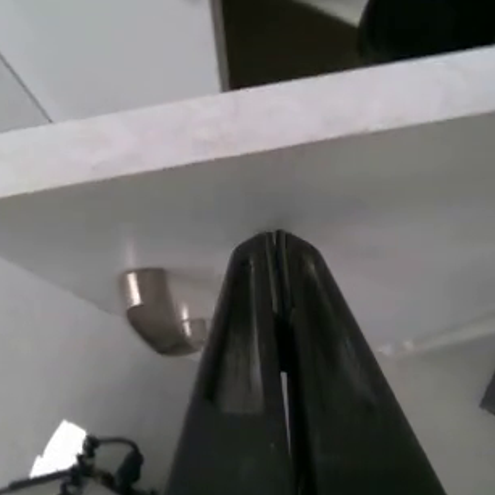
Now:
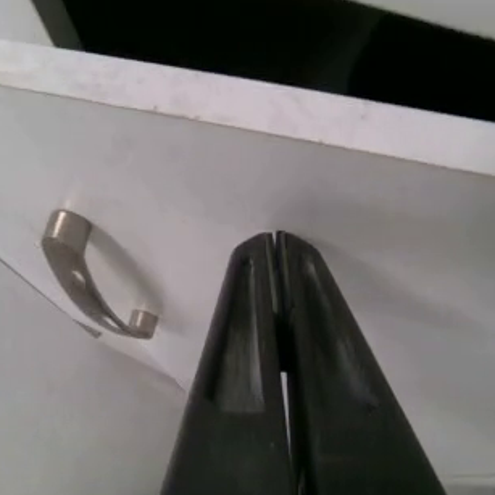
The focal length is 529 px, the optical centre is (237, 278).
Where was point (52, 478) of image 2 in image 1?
[68, 332]
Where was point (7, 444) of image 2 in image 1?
[26, 299]
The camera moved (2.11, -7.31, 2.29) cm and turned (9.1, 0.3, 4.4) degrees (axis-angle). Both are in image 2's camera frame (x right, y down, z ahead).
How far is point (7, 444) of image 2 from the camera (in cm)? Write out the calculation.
In image 1: (26, 299)
Lens distortion: small
Corrected for the turn = (26, 299) rotated by (-9.1, -0.3, -4.4) degrees = (24, 401)
Disparity in y = 401 - 444 = -43 px
Pixels from centre = 401 - 278 = 123 px
Depth = (focal length × move down - pixels from centre × move ahead) / disparity = (529 × (-7.31) - 123 × 2.29) / (-43) = (-3866.99 - 281.67) / (-43) = -4148.66 / (-43) = 96.5 cm
